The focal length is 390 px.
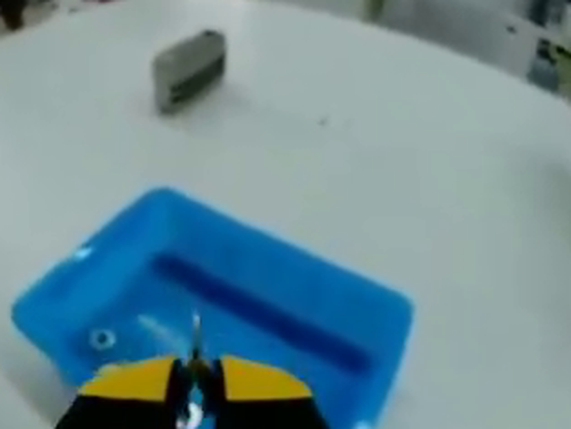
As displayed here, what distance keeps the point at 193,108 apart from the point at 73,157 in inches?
6.03

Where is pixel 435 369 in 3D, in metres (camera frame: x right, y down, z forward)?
(0.103, 0.102, 0.227)

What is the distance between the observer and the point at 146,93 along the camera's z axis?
0.43 m

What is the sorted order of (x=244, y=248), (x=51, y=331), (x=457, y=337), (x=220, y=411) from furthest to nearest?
(x=457, y=337) → (x=244, y=248) → (x=51, y=331) → (x=220, y=411)

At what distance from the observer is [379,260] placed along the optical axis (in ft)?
0.95

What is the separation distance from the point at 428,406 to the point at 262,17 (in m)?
0.79

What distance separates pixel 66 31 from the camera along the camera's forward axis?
60.4 centimetres

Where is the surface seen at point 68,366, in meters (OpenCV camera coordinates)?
(-0.089, 0.069, 0.139)

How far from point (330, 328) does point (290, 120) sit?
0.874ft

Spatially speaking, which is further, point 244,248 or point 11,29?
point 11,29

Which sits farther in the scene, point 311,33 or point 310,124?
point 311,33

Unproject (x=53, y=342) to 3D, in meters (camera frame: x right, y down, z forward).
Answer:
(-0.099, 0.061, 0.143)

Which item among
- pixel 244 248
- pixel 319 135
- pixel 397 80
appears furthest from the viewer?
pixel 397 80

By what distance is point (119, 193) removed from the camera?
29.9cm

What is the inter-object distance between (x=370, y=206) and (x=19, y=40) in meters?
0.69

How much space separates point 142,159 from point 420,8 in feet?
4.28

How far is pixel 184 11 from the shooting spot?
0.74m

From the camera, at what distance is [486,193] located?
38.2cm

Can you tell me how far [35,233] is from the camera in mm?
248

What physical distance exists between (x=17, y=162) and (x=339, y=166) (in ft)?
1.04

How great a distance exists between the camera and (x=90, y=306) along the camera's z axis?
0.654ft

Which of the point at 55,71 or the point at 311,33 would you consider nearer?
the point at 55,71

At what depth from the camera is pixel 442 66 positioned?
2.254ft
